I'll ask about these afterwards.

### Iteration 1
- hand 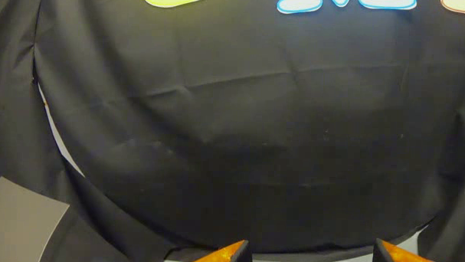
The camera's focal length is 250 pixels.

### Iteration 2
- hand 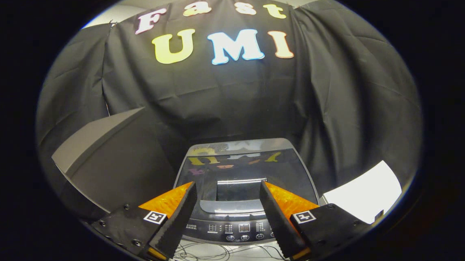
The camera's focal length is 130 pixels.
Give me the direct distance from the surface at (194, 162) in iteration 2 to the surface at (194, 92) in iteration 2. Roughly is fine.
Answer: 595 mm
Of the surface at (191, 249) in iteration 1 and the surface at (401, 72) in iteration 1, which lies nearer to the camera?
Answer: The surface at (401, 72) in iteration 1
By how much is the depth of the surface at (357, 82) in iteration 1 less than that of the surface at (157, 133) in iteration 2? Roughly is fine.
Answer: 288 mm
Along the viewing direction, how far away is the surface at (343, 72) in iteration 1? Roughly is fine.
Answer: 574 mm
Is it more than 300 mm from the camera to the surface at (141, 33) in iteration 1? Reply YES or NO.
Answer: YES
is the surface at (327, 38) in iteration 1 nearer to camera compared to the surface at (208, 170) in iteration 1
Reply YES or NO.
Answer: YES
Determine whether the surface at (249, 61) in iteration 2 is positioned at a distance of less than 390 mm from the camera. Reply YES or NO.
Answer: NO
